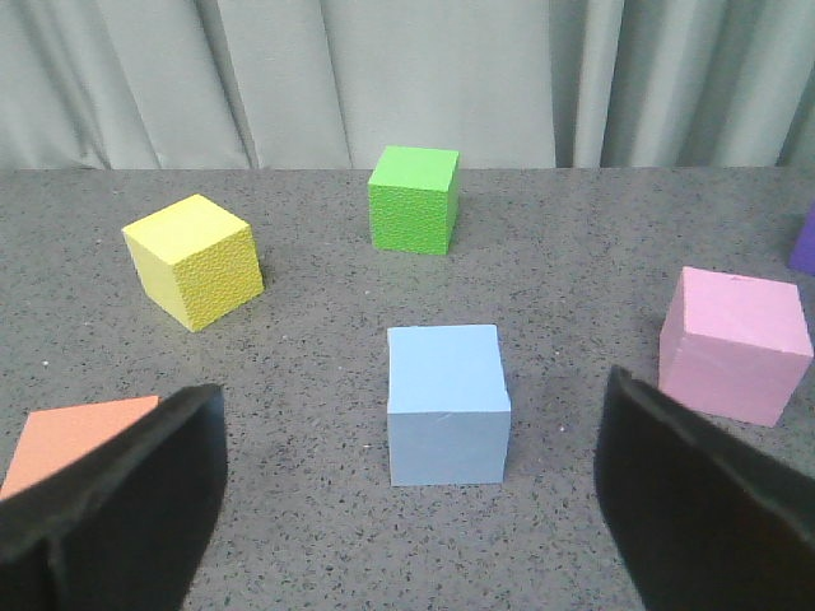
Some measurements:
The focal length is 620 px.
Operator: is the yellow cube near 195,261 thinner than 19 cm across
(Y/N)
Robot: Y
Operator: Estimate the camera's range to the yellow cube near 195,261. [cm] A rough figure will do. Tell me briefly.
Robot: The camera sees the yellow cube near 195,261 at a depth of 40 cm.
